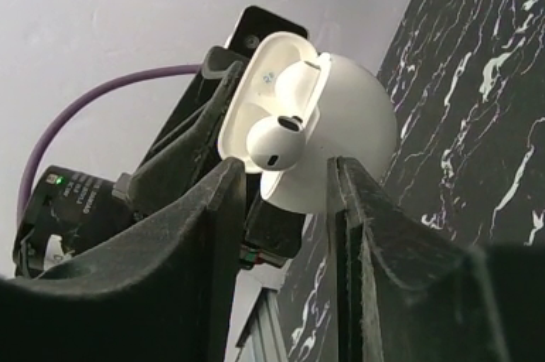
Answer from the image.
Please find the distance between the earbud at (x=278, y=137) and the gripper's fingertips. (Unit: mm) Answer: Something like 8 millimetres.
